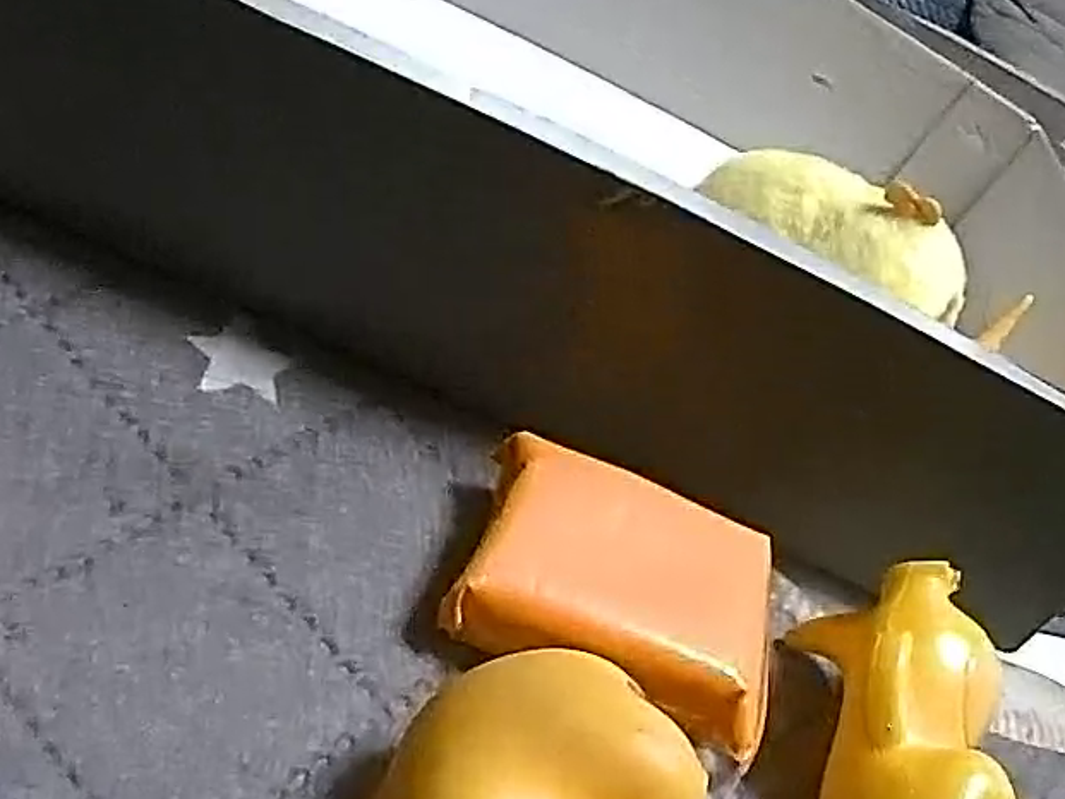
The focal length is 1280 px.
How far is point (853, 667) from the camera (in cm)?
23.6
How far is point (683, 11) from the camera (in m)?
0.381
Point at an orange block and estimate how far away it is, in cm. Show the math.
Location: (613, 590)
Endpoints: (482, 531), (772, 656)
Apparent size = sqrt((772 - 482)**2 + (656 - 531)**2) = 316 px
True size ~ 5.7 cm
Depth = focal length * true size / apparent size = 1280 * 5.7 / 316 = 23.1 cm
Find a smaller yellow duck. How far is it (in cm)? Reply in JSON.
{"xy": [913, 719], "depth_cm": 22.4}
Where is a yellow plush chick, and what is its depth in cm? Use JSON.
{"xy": [844, 222], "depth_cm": 30.6}
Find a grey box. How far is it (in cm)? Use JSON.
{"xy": [373, 170], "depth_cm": 22.9}
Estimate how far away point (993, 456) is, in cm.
26.1
